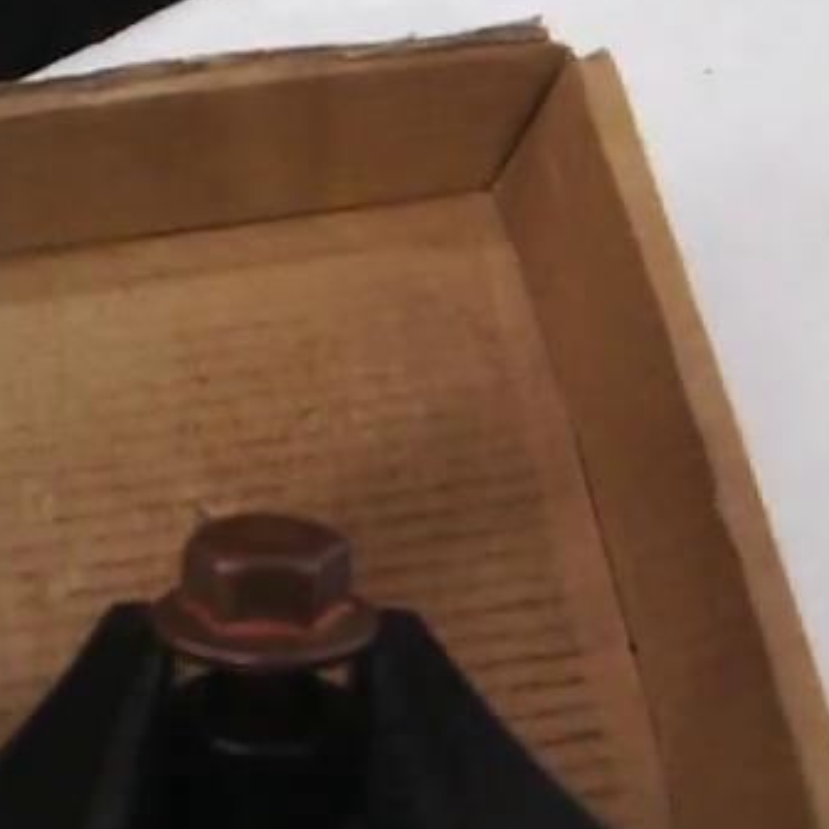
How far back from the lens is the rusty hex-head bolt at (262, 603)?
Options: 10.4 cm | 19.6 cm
10.4 cm
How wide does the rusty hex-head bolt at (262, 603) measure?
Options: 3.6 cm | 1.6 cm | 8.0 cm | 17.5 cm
1.6 cm
